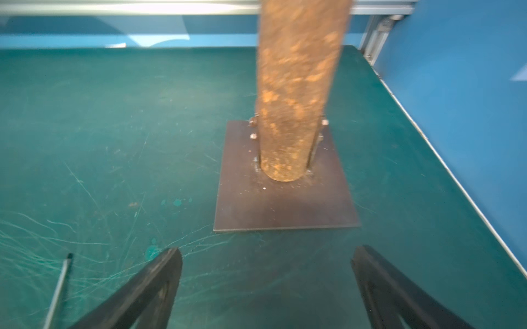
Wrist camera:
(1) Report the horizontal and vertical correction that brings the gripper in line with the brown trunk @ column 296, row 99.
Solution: 0.016 m to the right and 0.063 m up.
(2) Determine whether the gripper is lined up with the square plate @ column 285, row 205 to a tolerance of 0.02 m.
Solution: No.
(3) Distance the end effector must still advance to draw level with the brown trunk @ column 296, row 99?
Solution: I'd say 0.063 m.
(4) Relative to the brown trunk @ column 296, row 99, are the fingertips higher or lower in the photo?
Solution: The fingertips are lower in the photo.
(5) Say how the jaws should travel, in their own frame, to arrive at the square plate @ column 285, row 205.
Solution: Go 0.017 m to the right, 0.045 m down and 0.092 m forward.
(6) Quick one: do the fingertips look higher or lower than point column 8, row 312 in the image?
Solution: In the image, the fingertips appear higher than point column 8, row 312.
